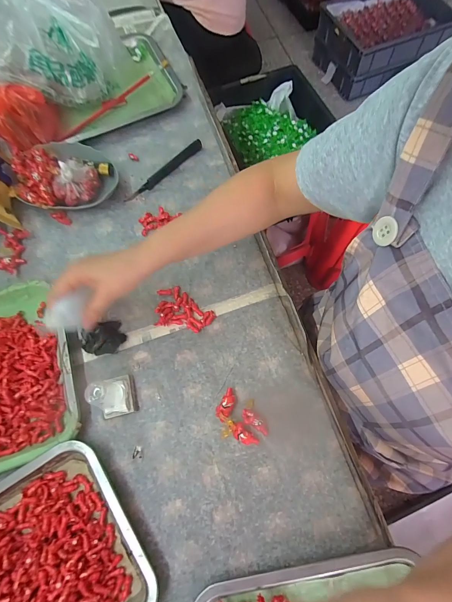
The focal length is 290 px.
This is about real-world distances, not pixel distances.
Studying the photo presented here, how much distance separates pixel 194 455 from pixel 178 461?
0.068ft

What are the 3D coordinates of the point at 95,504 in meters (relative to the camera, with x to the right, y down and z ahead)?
(-0.150, 0.243, 0.327)

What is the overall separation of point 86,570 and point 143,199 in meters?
0.497

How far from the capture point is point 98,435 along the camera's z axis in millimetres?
366

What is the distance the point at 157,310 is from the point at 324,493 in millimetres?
324

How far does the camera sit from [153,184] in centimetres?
51.4

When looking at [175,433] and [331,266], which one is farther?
[331,266]

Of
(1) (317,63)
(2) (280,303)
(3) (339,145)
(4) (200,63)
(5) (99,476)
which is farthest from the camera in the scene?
(1) (317,63)

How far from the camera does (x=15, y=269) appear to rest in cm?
47.1

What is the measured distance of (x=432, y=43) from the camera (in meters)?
1.415

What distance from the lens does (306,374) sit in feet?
1.212

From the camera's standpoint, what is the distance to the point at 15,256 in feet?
1.570

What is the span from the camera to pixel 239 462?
1.098ft

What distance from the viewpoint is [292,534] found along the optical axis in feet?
0.970

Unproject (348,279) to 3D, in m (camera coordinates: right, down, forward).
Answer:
(0.134, -0.020, 0.302)

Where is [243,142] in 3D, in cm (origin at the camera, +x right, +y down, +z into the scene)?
(5.9, -42.6, 85.6)

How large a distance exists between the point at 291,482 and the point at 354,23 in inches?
80.06

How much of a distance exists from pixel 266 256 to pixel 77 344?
29.9 cm

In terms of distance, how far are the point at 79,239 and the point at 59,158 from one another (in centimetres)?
15.0

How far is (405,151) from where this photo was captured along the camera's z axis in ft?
0.706

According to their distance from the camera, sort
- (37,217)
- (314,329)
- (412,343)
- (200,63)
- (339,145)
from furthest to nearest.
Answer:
(200,63), (37,217), (314,329), (339,145), (412,343)

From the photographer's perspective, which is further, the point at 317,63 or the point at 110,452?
the point at 317,63

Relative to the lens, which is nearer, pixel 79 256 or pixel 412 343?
pixel 412 343
